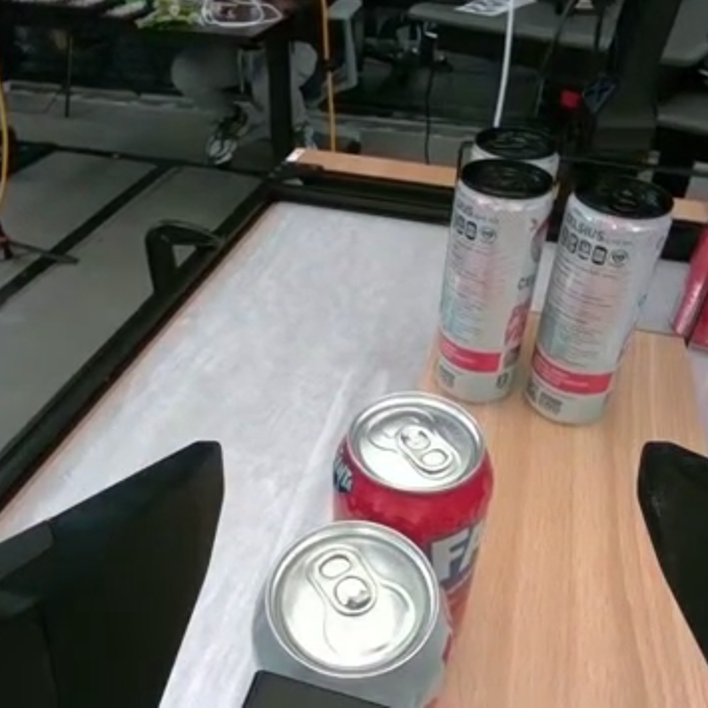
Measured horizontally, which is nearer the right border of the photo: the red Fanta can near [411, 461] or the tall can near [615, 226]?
The tall can.
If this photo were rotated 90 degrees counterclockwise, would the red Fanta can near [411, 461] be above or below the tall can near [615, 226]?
Below.
